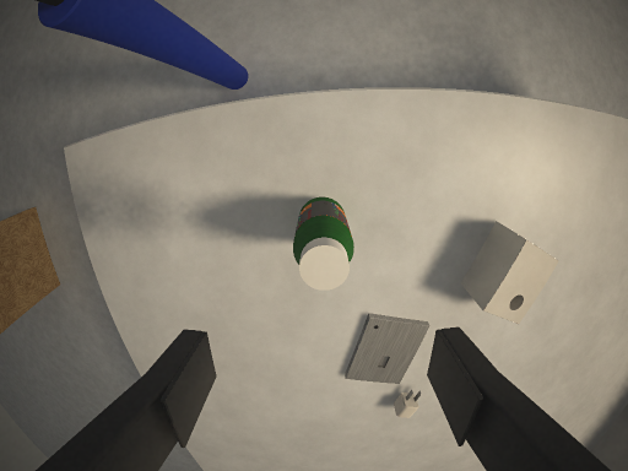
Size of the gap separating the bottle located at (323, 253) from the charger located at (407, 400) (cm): 22.7
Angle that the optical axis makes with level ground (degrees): 70
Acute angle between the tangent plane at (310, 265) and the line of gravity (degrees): 90
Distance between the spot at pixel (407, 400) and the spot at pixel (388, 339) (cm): 11.0
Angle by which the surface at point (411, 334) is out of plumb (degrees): 90
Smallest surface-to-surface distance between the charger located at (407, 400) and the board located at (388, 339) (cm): 2.0
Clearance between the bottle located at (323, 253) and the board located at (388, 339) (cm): 9.2
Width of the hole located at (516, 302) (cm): 1.8
